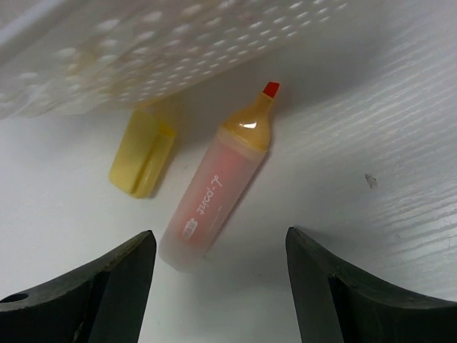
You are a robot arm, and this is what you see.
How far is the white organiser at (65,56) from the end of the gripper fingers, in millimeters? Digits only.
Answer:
100
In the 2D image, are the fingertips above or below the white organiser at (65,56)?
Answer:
below
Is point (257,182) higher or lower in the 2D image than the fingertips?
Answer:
higher
